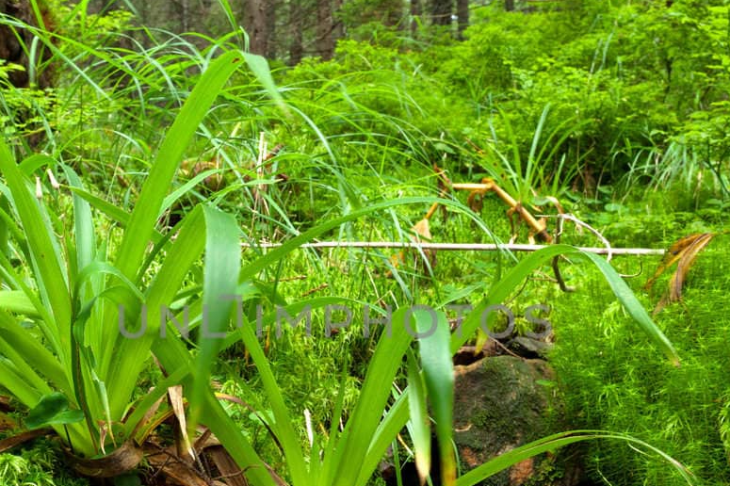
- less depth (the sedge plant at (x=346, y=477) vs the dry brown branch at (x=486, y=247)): sedge plant
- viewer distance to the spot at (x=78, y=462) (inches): 27.4
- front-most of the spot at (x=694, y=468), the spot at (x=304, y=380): spot at (x=694, y=468)
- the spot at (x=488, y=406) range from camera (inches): 37.4
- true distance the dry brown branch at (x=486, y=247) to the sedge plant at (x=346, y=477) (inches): 15.6
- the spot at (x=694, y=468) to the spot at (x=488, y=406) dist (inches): 9.2
